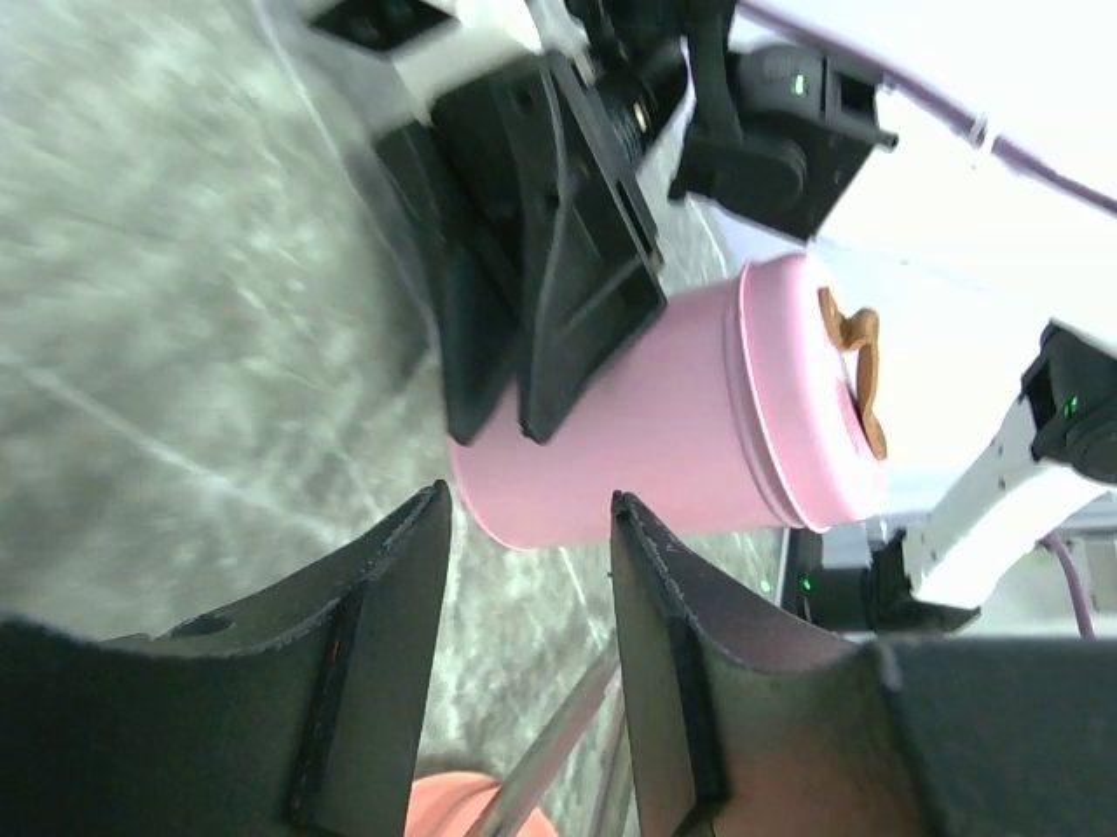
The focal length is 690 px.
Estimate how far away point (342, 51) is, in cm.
29.9
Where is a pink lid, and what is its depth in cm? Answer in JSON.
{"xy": [835, 483], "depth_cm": 23.4}
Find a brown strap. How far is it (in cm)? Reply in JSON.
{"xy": [856, 332], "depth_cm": 25.0}
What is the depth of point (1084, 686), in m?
0.032
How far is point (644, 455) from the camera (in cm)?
26.2
